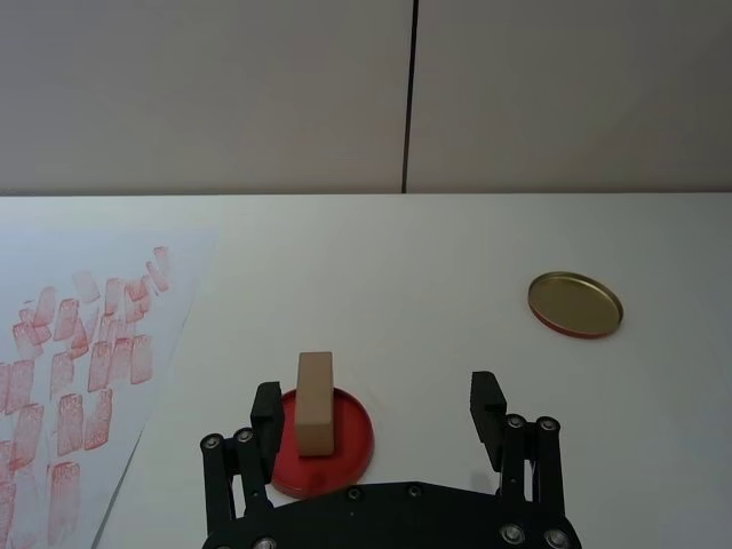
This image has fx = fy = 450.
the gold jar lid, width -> 6.4 centimetres
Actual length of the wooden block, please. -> 5.3 centimetres
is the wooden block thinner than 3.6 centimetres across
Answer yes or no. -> yes
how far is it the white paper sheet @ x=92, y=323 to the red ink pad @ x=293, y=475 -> 18.8 centimetres
